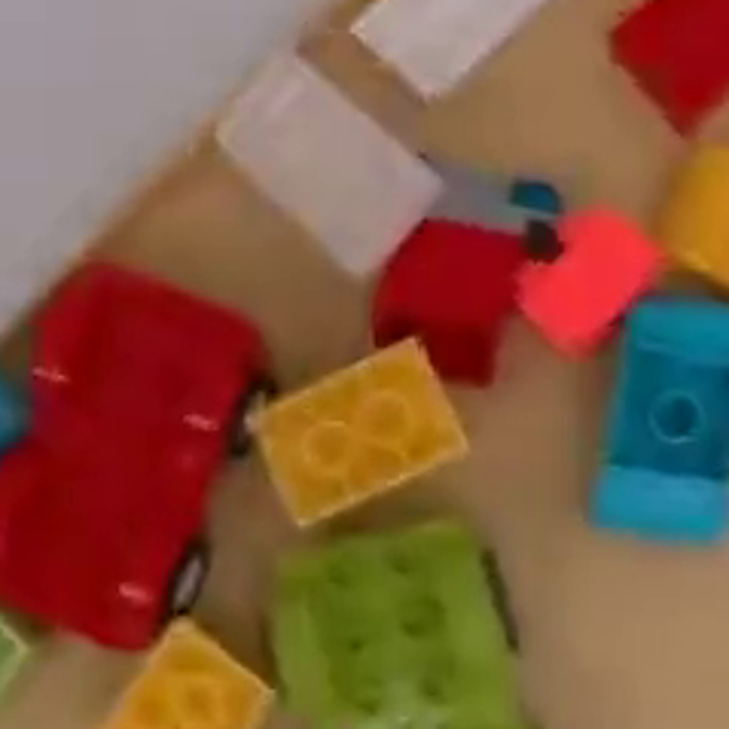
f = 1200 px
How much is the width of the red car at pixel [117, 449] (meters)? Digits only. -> 0.052
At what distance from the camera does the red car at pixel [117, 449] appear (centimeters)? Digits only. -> 31.4
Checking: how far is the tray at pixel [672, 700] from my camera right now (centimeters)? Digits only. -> 30.7
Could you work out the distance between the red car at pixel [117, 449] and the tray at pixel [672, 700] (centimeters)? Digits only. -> 15.8
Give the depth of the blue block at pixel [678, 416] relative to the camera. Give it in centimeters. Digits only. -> 29.4
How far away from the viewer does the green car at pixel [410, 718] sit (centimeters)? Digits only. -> 29.8
